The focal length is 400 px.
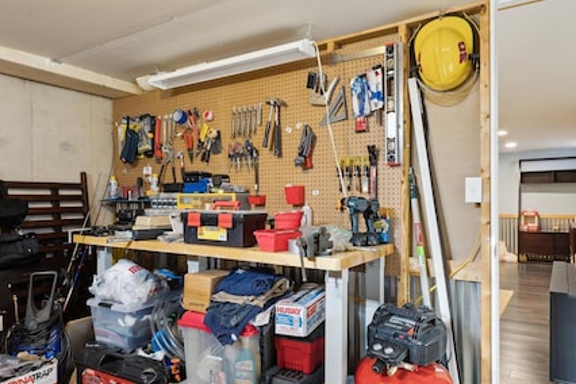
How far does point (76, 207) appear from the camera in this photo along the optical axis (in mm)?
3539

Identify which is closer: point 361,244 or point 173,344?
point 361,244

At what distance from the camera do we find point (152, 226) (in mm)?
2572

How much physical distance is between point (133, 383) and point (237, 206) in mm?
1089

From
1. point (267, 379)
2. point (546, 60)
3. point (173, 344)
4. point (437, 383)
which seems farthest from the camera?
point (546, 60)

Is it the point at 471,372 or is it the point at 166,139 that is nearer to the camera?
the point at 471,372

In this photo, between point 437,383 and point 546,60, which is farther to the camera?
point 546,60

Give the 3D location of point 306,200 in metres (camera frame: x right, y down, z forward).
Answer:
(0.12, 0.06, 2.62)

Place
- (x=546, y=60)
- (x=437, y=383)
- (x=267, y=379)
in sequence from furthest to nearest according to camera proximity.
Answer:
1. (x=546, y=60)
2. (x=267, y=379)
3. (x=437, y=383)

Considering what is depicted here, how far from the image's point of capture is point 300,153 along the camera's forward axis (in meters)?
2.59

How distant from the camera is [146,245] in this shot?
94.4 inches

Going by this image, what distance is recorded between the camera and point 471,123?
2142 mm

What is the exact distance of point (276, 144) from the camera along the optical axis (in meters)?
2.72

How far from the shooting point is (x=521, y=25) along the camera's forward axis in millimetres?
2510

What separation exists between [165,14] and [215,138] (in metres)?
0.97

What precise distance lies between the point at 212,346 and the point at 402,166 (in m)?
1.44

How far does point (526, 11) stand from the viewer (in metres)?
2.32

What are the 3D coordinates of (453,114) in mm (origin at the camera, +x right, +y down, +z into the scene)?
(911, -424, 2202)

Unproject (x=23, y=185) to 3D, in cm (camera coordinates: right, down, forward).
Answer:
(-203, -4, 319)

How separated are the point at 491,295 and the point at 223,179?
183 cm

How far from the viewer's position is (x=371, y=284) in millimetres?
2381

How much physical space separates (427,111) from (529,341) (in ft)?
8.91

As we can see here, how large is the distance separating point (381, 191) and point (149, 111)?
2222 mm
